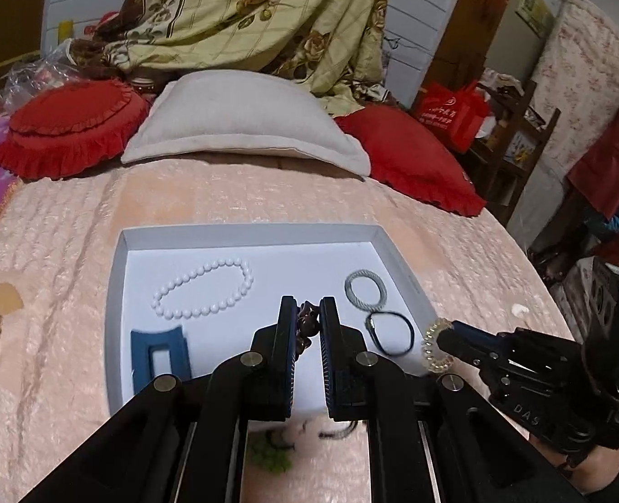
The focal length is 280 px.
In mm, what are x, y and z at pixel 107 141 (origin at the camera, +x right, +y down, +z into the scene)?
(-316, -169, 328)

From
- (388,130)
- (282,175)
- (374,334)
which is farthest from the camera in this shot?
(388,130)

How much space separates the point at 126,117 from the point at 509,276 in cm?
78.1

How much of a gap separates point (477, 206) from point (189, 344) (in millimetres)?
682

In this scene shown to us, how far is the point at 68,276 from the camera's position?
22.0 cm

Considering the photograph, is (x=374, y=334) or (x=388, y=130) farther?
(x=388, y=130)

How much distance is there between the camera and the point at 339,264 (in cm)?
35.7

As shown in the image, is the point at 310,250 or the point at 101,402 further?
the point at 310,250

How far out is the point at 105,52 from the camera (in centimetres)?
51.6

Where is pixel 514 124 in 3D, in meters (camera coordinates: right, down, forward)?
(0.905, -0.549, 0.892)

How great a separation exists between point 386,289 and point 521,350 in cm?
20.0

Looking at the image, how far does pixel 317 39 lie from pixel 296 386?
0.995 meters

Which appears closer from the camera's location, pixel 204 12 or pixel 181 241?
pixel 181 241

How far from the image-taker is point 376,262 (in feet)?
1.257

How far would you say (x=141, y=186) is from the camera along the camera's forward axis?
0.334m

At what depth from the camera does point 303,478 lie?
0.177 m

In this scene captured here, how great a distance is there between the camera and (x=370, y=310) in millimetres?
318

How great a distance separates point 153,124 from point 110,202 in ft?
0.528

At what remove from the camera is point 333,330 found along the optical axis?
98 millimetres

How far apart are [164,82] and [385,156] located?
65.4 cm

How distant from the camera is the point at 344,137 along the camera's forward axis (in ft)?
1.558

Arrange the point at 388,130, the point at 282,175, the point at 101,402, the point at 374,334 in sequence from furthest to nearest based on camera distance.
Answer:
the point at 388,130
the point at 282,175
the point at 374,334
the point at 101,402

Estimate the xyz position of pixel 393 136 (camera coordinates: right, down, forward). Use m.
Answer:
(0.193, -0.262, 0.581)
